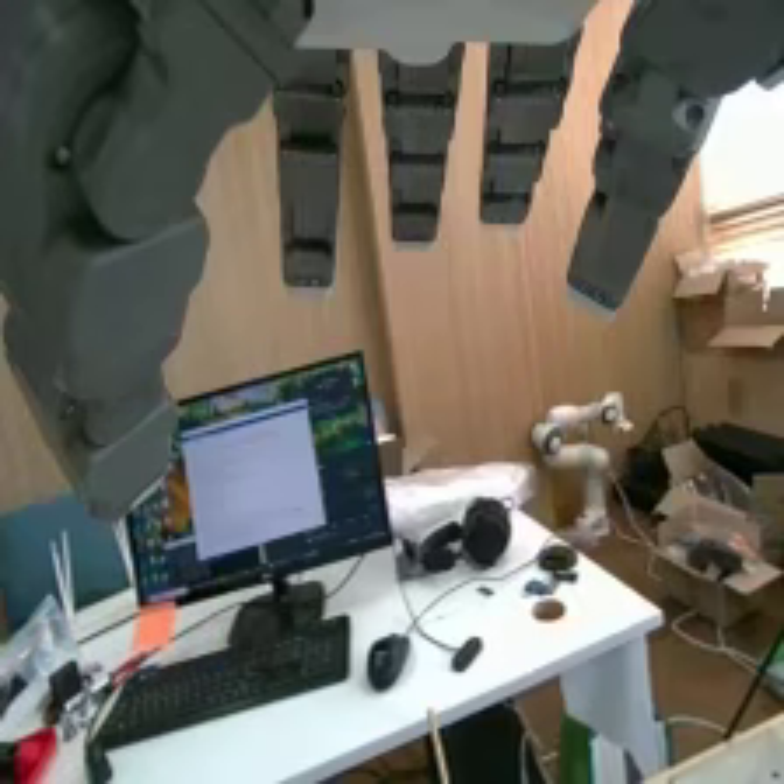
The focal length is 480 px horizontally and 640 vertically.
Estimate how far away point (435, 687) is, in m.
0.760
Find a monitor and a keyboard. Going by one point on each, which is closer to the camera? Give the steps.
Monitor: pixel (274, 477), depth ≈ 102.2 cm
Keyboard: pixel (162, 701), depth ≈ 85.9 cm
Depths: 85.9 < 102.2
Closer to the camera: keyboard
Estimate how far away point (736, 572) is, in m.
1.849
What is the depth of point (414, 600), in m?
0.995
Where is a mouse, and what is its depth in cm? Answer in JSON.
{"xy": [386, 656], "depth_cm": 79.7}
